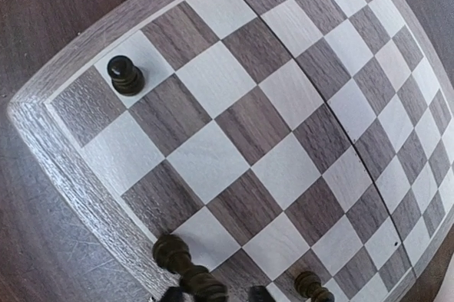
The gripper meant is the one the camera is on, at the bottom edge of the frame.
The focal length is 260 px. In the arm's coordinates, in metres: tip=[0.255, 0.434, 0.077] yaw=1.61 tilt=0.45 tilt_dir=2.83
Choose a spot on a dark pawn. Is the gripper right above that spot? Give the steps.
Dark pawn: pixel (127, 77)
Going straight down, the gripper lands at: (204, 263)
Gap right in the image: about -0.034 m
Gap up in the image: about 0.088 m
Image right, in the arm's axes = (cos(yaw), sin(yaw)) = (cos(1.61), sin(1.61)) = (-0.039, 0.999)
Image up, in the arm's axes = (-sin(yaw), cos(yaw)) = (-0.999, -0.039)
Move = gap right * image right + gap up * image up = -0.034 * (-0.039, 0.999) + 0.088 * (-0.999, -0.039) = (-0.087, -0.037) m
Goal = tip + move = (0.255, 0.434) + (-0.087, -0.037) = (0.168, 0.397) m
Distance to move = sqrt((-0.087)^2 + (-0.037)^2) = 0.095 m
Lined up (within 0.02 m)? 0.095 >= 0.02, so no
